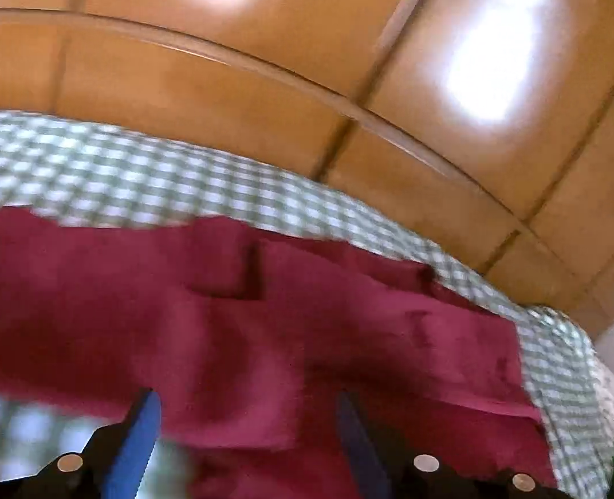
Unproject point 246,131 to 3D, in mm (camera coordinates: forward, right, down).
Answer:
(446, -75, -158)

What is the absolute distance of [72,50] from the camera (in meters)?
0.33

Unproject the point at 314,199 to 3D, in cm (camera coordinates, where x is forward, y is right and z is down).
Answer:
(43.3, 1.0, -6.2)

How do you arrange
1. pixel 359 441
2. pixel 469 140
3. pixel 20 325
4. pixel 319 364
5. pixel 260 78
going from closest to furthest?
pixel 359 441 < pixel 20 325 < pixel 319 364 < pixel 260 78 < pixel 469 140

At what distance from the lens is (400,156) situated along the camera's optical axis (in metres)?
0.49

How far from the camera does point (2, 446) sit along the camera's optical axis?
9.7cm

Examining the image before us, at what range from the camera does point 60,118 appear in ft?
1.07

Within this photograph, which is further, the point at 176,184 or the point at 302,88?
the point at 302,88

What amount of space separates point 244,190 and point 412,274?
0.22 metres

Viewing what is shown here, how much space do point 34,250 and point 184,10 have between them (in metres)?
0.34

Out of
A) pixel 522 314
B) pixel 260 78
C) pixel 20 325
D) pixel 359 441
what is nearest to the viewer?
pixel 359 441

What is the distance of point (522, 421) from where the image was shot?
0.31m

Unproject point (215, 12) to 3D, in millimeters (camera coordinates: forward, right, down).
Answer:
(347, -93, -293)

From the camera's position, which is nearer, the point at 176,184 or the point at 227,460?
the point at 227,460

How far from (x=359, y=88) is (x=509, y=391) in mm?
405

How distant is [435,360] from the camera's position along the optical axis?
29.0 centimetres

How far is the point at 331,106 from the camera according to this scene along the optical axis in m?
0.44

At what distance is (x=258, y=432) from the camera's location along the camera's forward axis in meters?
0.17

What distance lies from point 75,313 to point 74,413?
6.1cm

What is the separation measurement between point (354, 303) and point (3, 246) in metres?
0.28

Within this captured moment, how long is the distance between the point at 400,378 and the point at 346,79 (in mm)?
361

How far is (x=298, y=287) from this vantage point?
0.28m

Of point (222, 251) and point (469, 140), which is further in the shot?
point (469, 140)
